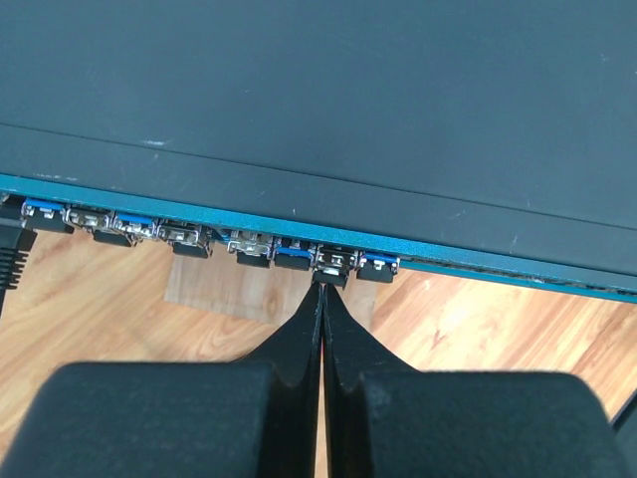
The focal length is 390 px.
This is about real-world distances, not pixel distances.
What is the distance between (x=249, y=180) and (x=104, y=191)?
0.145 feet

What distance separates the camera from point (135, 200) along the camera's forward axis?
118 mm

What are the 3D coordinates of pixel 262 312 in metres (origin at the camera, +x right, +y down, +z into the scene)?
(-0.067, 0.075, 0.416)

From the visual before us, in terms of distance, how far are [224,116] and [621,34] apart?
150mm

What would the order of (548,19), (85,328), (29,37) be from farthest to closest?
1. (85,328)
2. (548,19)
3. (29,37)

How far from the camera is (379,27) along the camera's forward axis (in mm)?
136

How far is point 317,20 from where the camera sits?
0.134m

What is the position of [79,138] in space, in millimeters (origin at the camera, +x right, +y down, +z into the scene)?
(-76, -32, 119)

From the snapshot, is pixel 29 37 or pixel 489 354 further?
pixel 489 354

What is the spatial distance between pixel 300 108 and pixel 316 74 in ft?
0.045

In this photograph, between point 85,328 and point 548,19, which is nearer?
point 548,19

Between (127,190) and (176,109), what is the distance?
3.0 cm

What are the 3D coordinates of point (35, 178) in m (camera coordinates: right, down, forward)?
(-0.088, -0.019, 0.117)

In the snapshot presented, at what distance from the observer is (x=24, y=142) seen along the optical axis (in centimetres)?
11.7

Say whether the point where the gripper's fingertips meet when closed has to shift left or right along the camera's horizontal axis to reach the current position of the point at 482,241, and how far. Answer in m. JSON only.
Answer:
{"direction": "right", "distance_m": 0.052}

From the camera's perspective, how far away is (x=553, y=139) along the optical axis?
5.26 inches

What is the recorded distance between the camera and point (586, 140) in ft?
0.442

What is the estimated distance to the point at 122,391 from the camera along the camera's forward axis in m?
0.033

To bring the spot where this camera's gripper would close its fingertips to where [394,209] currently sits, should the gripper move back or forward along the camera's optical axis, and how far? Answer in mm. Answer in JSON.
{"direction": "back", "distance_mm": 25}

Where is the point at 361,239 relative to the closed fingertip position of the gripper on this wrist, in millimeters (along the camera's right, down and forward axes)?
(13, -21, -26)

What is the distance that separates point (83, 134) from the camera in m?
0.120

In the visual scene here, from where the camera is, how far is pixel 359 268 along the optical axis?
5.16 inches

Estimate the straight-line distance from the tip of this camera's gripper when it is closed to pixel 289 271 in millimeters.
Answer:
277

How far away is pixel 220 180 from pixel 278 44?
0.169 ft

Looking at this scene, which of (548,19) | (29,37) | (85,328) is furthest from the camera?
(85,328)

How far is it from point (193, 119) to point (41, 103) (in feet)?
0.154
